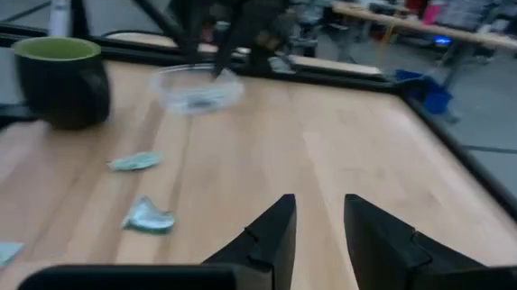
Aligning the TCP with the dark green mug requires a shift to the left.
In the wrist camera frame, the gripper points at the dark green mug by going up.
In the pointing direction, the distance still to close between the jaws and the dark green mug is 274 mm.
